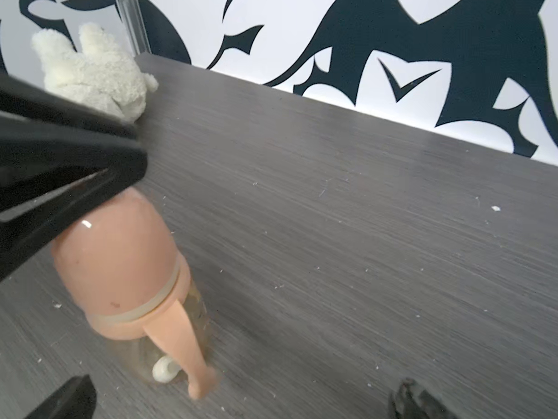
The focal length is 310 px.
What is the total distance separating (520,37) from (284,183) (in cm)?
30.4

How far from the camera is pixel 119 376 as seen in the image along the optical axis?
0.227 metres

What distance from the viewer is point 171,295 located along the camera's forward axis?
0.515 ft

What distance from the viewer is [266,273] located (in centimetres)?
29.0

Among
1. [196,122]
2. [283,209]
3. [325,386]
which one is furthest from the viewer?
[196,122]

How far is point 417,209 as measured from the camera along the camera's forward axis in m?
0.346

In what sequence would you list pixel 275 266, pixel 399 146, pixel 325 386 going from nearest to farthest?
1. pixel 325 386
2. pixel 275 266
3. pixel 399 146

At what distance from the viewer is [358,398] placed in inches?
8.62

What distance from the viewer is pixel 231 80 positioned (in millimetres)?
583

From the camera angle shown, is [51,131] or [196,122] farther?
[196,122]

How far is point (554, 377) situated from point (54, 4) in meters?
0.855

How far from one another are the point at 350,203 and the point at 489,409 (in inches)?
7.88

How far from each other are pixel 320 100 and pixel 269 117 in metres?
0.120

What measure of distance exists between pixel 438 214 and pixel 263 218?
187 millimetres

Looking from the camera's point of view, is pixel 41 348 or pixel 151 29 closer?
pixel 41 348

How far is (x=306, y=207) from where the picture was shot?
1.149ft

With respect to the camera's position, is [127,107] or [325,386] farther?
[127,107]

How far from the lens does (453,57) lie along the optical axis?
420mm

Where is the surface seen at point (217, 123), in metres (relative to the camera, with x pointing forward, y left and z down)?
(0.481, 0.100, -0.127)

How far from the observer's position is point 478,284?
283 millimetres

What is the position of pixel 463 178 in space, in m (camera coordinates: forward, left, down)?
(0.381, -0.214, -0.034)

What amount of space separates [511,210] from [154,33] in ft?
2.420

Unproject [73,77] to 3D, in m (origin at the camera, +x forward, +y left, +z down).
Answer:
(0.381, 0.271, -0.161)
